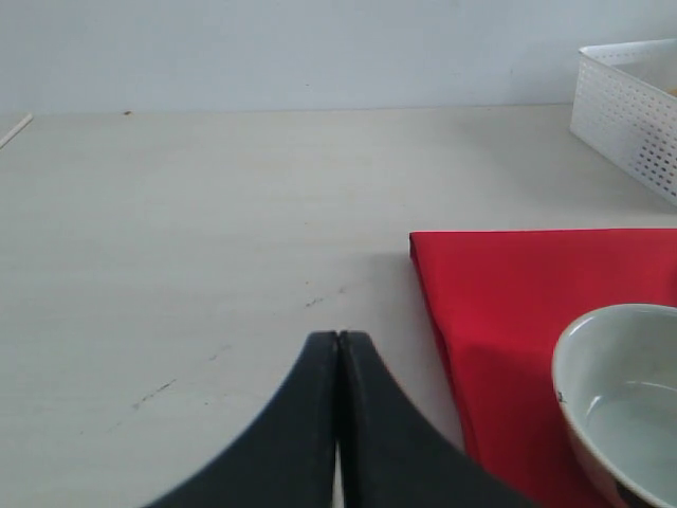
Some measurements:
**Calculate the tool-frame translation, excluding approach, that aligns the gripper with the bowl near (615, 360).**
Right 5.9 inches / down 3.7 inches

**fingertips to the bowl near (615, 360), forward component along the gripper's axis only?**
Approximately 5.6 inches

